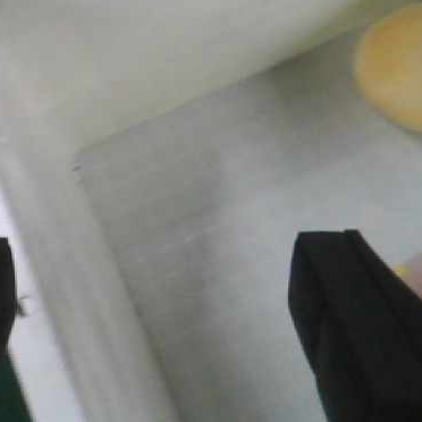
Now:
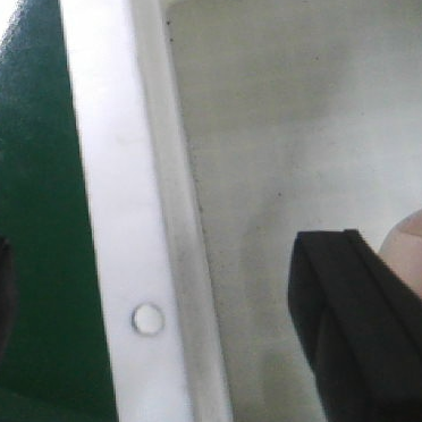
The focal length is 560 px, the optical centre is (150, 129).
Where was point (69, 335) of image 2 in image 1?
out of view
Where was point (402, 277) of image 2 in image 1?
hidden
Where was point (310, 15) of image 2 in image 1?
[183, 137]
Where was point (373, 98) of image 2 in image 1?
[249, 185]
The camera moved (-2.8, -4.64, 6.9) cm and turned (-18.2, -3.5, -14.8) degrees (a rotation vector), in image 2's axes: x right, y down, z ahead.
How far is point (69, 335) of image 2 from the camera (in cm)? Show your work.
In image 1: out of view, so can't triangulate
Depth ≈ 33.4 cm
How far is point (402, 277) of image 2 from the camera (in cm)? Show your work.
In image 1: hidden, so can't triangulate
Depth ≈ 26.0 cm
